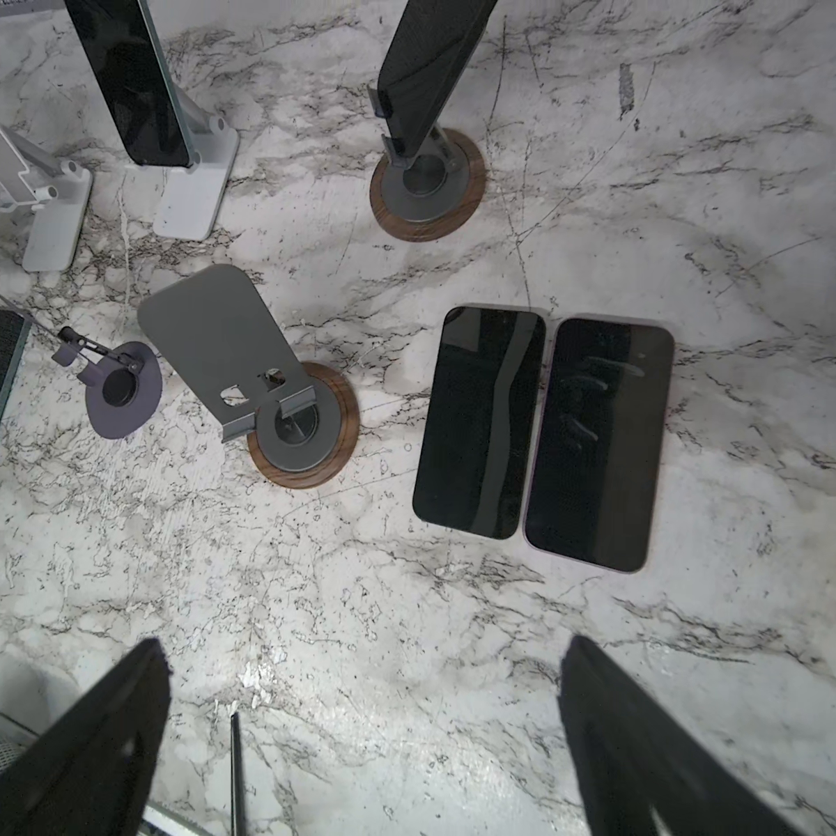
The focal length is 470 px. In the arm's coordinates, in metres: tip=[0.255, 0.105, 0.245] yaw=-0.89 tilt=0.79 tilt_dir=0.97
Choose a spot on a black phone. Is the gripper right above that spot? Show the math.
Black phone: pixel (122, 50)
Spot straight below the gripper: (462, 589)
Offset right in the image ≈ -0.222 m
Offset up in the image ≈ 0.358 m
Image right, in the arm's axes = (cos(yaw), sin(yaw)) = (cos(-0.89), sin(-0.89)) = (0.629, -0.777)
Image up, in the arm's axes = (-sin(yaw), cos(yaw)) = (0.777, 0.629)
Move = offset right × image right + offset up × image up = -0.222 × (0.629, -0.777) + 0.358 × (0.777, 0.629) = (0.139, 0.398) m
New position = tip + move = (0.255, 0.105) + (0.139, 0.398) = (0.394, 0.503) m
Length of the move = √(0.139² + 0.398²) = 0.422 m
Lined up (within 0.02 m)? 0.422 ≥ 0.02, so no
